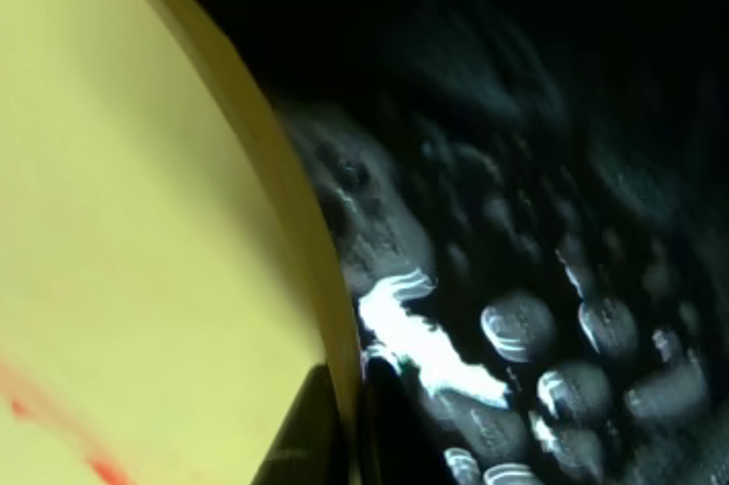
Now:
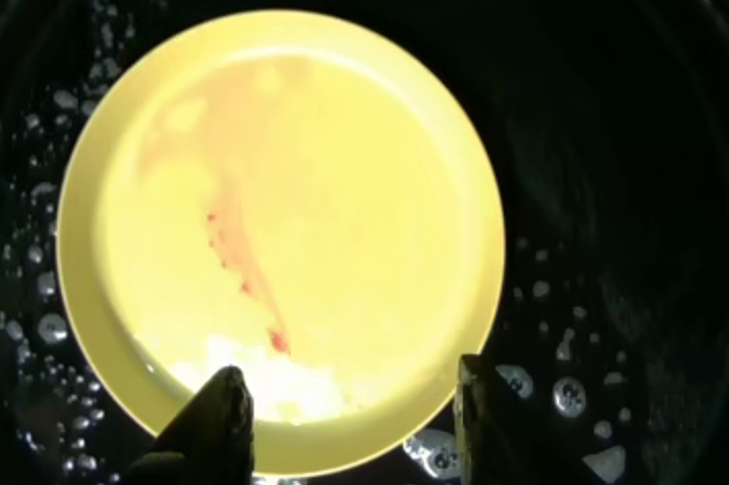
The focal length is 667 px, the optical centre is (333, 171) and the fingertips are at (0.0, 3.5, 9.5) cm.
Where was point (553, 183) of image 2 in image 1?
[472, 54]
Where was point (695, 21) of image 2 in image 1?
out of view
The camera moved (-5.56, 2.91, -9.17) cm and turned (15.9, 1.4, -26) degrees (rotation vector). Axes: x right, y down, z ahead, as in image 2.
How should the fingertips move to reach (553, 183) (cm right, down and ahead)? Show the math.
Match in image 1: (472, 54)
Lens distortion: small
With the camera's turn undone = (472, 54) rotated by (-15.9, -1.4, 26) degrees = (451, 303)
Shift in y = 303 − 183 = 120 px
Pixels from centre = 303 − 171 = 132 px
Depth = (focal length × move down − pixels from centre × move ahead) / shift = (667 × 2.91 − 132 × (-9.17)) / 120 = (1940.97 − (-1210.44)) / 120 = 3151.41 / 120 = 26.3 cm
Right of the camera = (x − centre x) × depth / focal length = (553 − 333) × 26.3 / 667 = 8.7 cm
Down from the camera = (y − centre y) × depth / focal length = (183 − 171) × 26.3 / 667 = 0.5 cm
Offset = (right, down, depth) − fingertips = (8.7, 0.5, 26.3) − (0.0, 3.5, 9.5) = (8.7, -3.0, 16.8) cm
Is that point where the fingertips would close? no
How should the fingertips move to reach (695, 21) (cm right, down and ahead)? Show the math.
Match in image 1: out of view, so can't triangulate
Depth by eye ≈ 24.3 cm
Right of the camera = (x − centre x) × depth / focal length = (695 − 333) × 24.3 / 667 = 13.2 cm
Down from the camera = (y − centre y) × depth / focal length = (21 − 171) × 24.3 / 667 = -5.5 cm
Offset = (right, down, depth) − fingertips = (13.2, -5.5, 24.3) − (0.0, 3.5, 9.5) = (13.2, -9.0, 14.8) cm
Is that point where the fingertips would close? no
